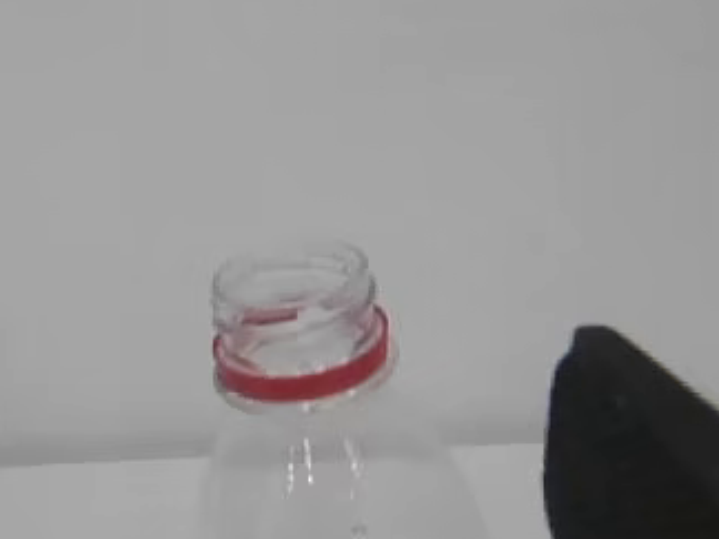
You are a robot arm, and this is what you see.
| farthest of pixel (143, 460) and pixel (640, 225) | Pixel (143, 460). |
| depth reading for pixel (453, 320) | 52.4 cm. |
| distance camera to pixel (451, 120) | 47.9 cm. |
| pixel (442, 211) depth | 49.9 cm. |
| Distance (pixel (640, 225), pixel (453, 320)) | 9.5 cm. |
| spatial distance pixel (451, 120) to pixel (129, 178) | 15.1 cm. |
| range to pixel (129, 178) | 50.0 cm. |
